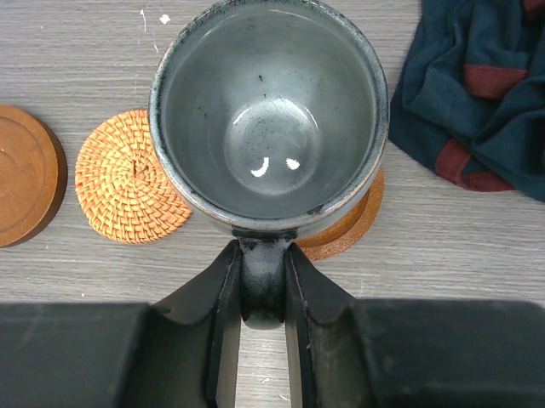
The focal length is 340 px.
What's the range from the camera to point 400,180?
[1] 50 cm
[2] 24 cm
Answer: 2
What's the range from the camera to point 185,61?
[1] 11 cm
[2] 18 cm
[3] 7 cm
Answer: 1
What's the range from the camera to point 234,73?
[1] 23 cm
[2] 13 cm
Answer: 2
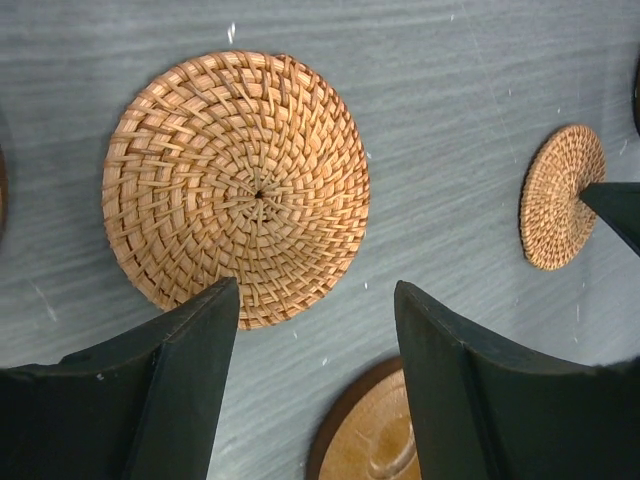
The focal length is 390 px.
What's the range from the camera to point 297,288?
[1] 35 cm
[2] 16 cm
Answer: 2
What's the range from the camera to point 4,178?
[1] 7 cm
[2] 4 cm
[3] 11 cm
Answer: 3
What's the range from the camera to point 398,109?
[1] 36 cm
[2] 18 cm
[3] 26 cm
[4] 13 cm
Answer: 2
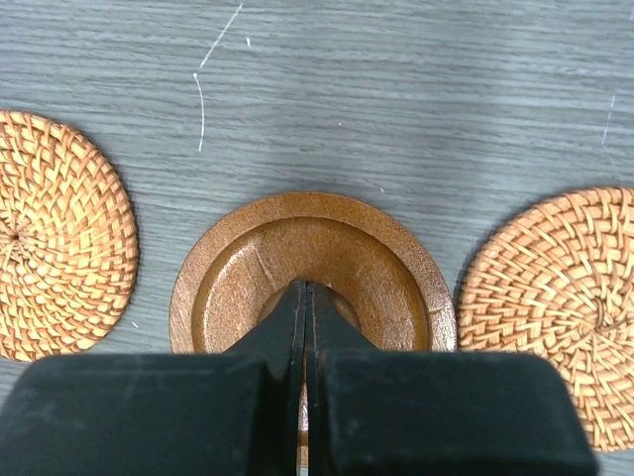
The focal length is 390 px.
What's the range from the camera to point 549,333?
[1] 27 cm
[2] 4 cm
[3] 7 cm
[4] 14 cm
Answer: 4
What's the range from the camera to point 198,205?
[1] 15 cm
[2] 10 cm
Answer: 1
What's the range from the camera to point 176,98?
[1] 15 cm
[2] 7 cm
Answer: 1
